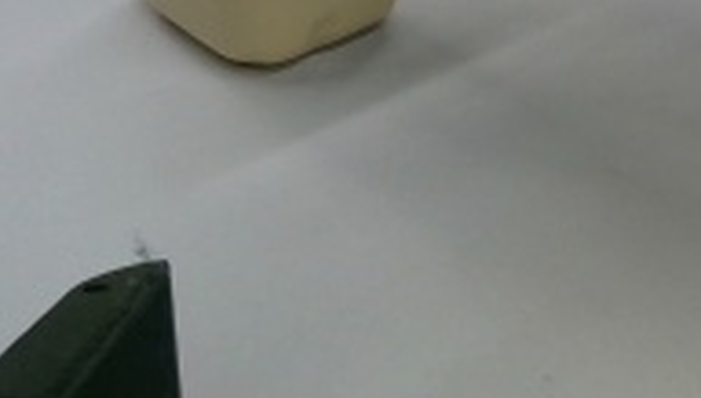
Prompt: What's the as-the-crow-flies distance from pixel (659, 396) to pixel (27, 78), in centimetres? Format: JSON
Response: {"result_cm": 22.6}

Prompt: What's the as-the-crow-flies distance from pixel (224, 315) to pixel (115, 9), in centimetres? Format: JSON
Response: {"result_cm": 16.2}

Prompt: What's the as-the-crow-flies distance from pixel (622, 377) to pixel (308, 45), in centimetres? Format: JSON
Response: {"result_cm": 16.0}

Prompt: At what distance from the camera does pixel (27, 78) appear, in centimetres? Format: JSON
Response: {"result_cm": 27.9}

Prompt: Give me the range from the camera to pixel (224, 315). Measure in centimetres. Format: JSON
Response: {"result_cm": 20.7}

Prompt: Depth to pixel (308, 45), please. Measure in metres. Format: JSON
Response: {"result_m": 0.290}

